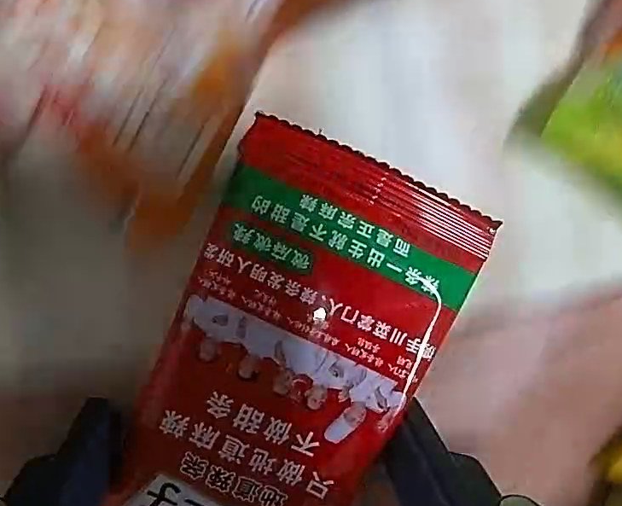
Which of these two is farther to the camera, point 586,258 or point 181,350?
point 586,258

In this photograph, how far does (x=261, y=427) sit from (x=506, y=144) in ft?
0.29

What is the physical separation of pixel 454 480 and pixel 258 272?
0.167 ft

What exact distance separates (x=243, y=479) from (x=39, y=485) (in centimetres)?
3.9

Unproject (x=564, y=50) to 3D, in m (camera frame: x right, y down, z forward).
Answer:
(0.072, -0.055, 0.126)

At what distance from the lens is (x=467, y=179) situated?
4.66 inches

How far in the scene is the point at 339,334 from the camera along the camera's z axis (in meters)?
0.10

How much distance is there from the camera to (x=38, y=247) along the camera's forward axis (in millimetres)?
98

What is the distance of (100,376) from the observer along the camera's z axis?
0.10 m

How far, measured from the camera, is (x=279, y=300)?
0.09m

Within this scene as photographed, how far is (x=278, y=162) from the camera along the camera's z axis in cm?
9.2

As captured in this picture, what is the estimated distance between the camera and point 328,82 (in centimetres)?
10.8

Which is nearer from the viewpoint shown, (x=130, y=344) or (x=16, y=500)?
(x=16, y=500)

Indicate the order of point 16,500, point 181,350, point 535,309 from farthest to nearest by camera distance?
point 535,309 > point 181,350 > point 16,500

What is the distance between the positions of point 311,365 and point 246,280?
0.02 meters

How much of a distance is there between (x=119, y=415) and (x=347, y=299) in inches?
2.13

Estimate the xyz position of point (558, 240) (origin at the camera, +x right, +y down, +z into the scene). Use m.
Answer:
(0.066, -0.004, 0.129)

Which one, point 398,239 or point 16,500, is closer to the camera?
point 16,500

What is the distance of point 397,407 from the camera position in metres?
0.10

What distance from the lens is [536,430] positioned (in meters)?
0.13

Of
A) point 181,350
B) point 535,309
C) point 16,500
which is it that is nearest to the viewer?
point 16,500

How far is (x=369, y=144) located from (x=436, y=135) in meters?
0.02

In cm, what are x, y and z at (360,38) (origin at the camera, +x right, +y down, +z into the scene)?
(1.2, -4.8, 11.0)
